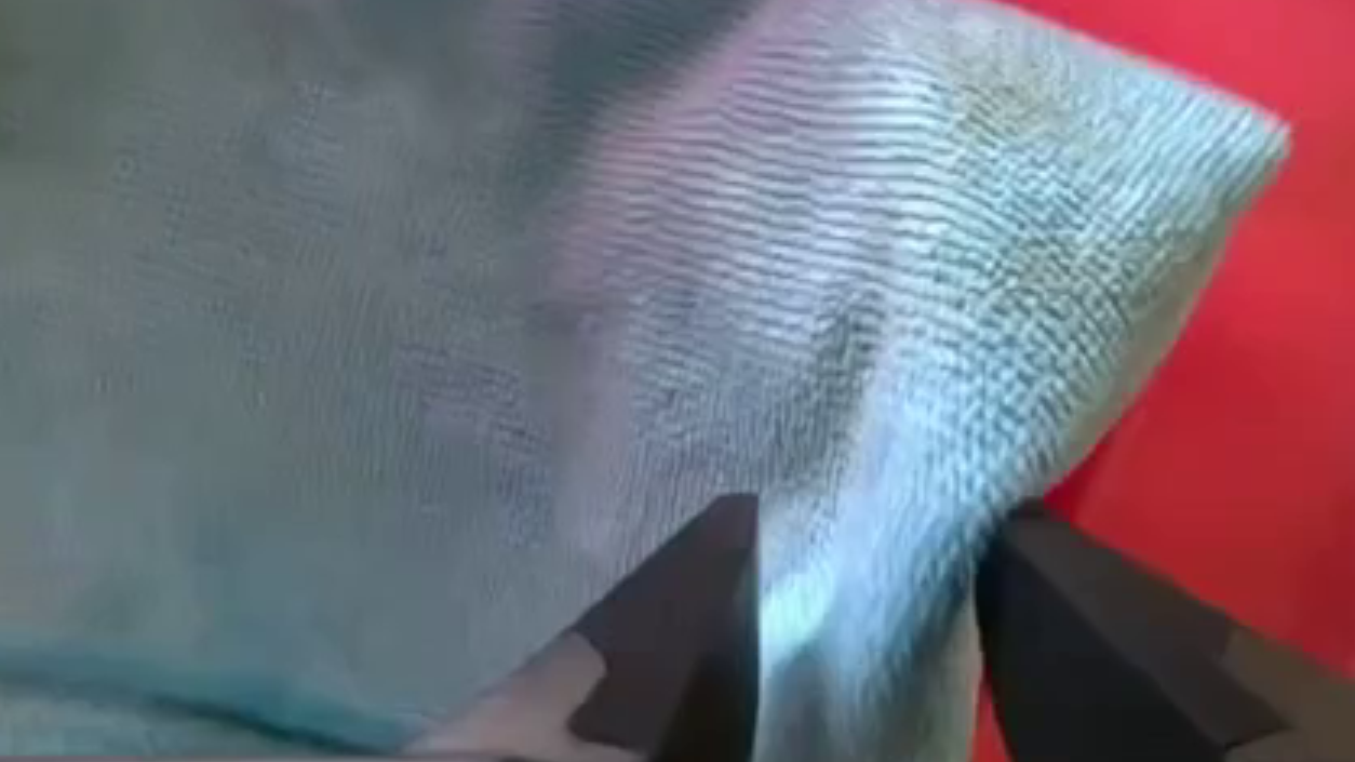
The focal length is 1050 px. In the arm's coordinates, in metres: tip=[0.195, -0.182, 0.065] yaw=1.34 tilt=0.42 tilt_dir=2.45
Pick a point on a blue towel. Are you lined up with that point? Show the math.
Blue towel: at (380, 202)
Spot straight below the gripper: (872, 535)
Offset right in the picture ≈ -0.058 m
Offset up in the picture ≈ 0.042 m
Picture right, in the arm's axes = (cos(yaw), sin(yaw)) = (cos(1.34), sin(1.34)) = (0.229, 0.973)
Picture up, in the arm's axes = (-sin(yaw), cos(yaw)) = (-0.973, 0.229)
Move = offset right × picture right + offset up × picture up = -0.058 × (0.229, 0.973) + 0.042 × (-0.973, 0.229) = (-0.054, -0.047) m
Goal = tip + move = (0.195, -0.182) + (-0.054, -0.047) = (0.141, -0.229) m
Length of the move = √((-0.054)² + (-0.047)²) = 0.072 m
Lined up (within 0.02 m)? 0.072 ≥ 0.02, so no
